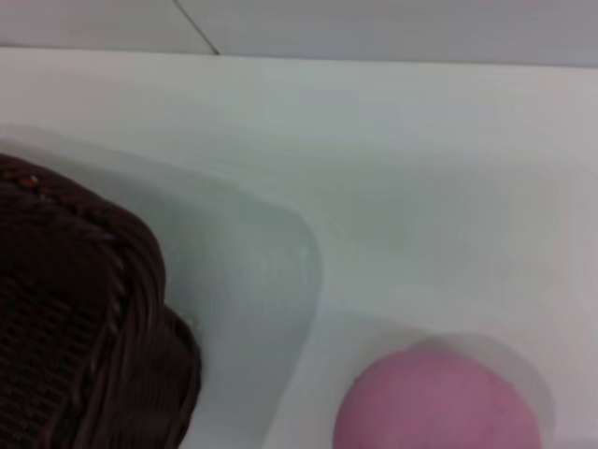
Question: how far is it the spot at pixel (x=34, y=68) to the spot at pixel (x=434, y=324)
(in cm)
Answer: 29 centimetres

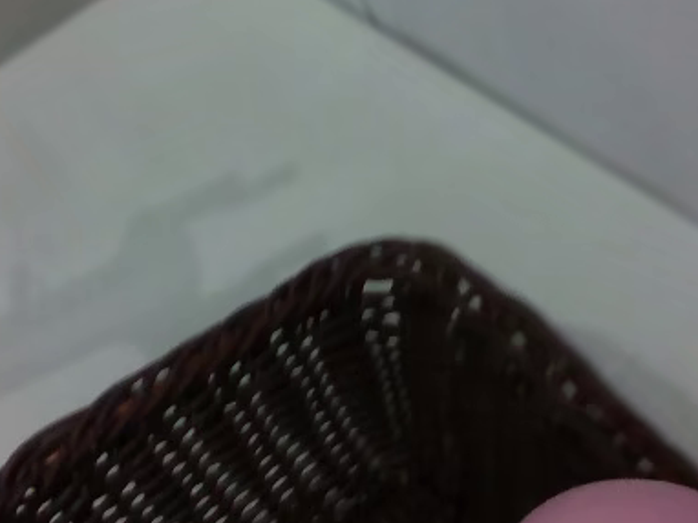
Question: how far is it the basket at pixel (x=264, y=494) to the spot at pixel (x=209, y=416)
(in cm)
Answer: 4 centimetres

